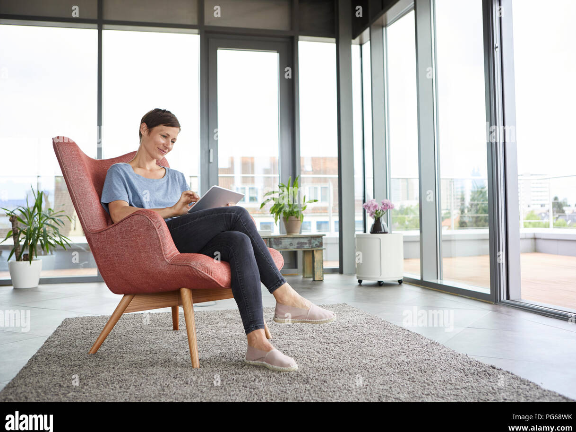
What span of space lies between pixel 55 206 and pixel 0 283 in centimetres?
84

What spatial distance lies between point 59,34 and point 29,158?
1237 mm

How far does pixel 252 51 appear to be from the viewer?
4.72m

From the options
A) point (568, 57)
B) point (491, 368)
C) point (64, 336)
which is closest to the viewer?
point (491, 368)

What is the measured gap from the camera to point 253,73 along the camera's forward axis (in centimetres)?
472

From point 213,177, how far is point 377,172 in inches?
63.8

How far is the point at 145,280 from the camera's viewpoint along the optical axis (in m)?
1.67

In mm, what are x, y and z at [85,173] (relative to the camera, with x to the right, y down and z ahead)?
(-802, -167, 1805)

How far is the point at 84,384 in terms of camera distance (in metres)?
1.43

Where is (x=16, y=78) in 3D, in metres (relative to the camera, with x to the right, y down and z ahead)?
(-2.56, -1.30, 4.30)

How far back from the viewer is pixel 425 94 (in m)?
3.69

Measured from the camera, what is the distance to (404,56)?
4143 mm

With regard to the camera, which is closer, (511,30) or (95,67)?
(511,30)

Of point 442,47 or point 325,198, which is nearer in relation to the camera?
point 442,47

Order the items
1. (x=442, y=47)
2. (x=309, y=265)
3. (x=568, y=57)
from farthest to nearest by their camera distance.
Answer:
(x=309, y=265), (x=442, y=47), (x=568, y=57)

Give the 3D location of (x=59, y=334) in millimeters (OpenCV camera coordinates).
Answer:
(-1072, 556, 2139)

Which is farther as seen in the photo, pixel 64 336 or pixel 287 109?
pixel 287 109

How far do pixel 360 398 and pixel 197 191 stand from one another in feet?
11.4

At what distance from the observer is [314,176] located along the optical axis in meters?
4.76

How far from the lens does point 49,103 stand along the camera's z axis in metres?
4.35

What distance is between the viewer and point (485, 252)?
9.89ft

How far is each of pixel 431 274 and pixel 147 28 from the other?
3511 mm

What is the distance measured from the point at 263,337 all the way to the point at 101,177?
1.06 meters
